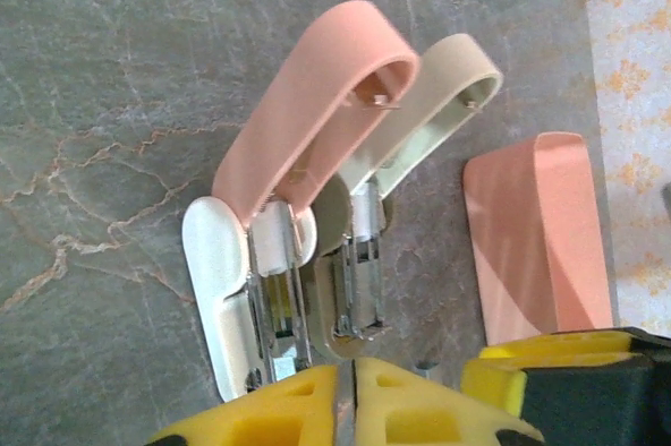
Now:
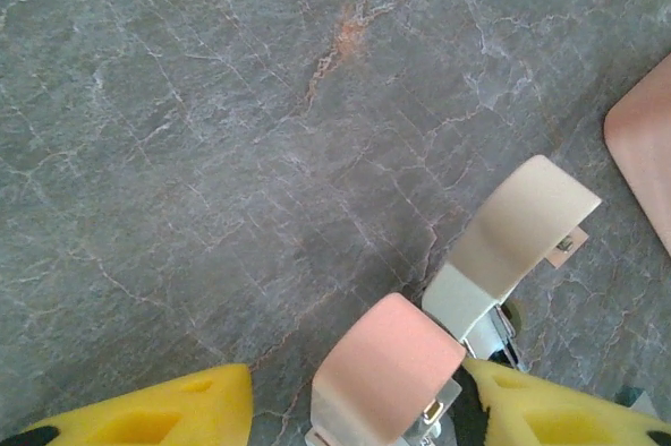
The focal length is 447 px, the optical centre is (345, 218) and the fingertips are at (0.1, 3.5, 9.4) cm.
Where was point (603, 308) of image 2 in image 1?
[429, 290]
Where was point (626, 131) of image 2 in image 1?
[479, 171]
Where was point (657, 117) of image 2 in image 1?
[504, 165]
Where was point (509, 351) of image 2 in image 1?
[375, 245]
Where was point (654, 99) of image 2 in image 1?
[504, 154]
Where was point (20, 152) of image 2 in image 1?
out of view
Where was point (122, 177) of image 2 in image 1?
out of view
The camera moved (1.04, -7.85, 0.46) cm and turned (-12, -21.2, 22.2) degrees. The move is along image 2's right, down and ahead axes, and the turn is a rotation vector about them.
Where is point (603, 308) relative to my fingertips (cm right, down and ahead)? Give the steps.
Match in image 1: (429, 290)
Lens distortion: small
Without the rotation = (429, 290) rotated by (12, 21.2, -22.2) degrees = (624, 122)
Shift in y = 122 - 308 = -186 px
Pixels from centre = 122 - 218 = -96 px
Depth = (focal length * move down - pixels from centre * move ahead) / shift = (447 * (-7.85) - (-96) * 0.46) / (-186) = (-3508.95 - (-44.16)) / (-186) = -3464.79 / (-186) = 18.6 cm
Right of the camera = (x - centre x) * depth / focal length = (603 - 345) * 18.6 / 447 = 10.7 cm
Down from the camera = (y - centre y) * depth / focal length = (308 - 218) * 18.6 / 447 = 3.7 cm
Offset = (right, down, depth) - fingertips = (10.7, 3.7, 18.6) - (0.1, 3.5, 9.4) = (10.6, 0.2, 9.2) cm
Between the fingers? no
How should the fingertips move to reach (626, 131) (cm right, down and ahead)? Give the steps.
Match in image 1: (479, 171)
Lens distortion: small
Without the rotation = (479, 171) rotated by (12, 21.2, -22.2) degrees = (646, -46)
Shift in y = -46 - 131 = -177 px
Pixels from centre = -46 - 218 = -264 px
Depth = (focal length * move down - pixels from centre * move ahead) / shift = (447 * (-7.85) - (-264) * 0.46) / (-177) = (-3508.95 - (-121.44)) / (-177) = -3387.51 / (-177) = 19.1 cm
Right of the camera = (x - centre x) * depth / focal length = (626 - 345) * 19.1 / 447 = 12.0 cm
Down from the camera = (y - centre y) * depth / focal length = (131 - 218) * 19.1 / 447 = -3.7 cm
Offset = (right, down, depth) - fingertips = (12.0, -3.7, 19.1) - (0.1, 3.5, 9.4) = (11.9, -7.2, 9.7) cm
Between the fingers? no
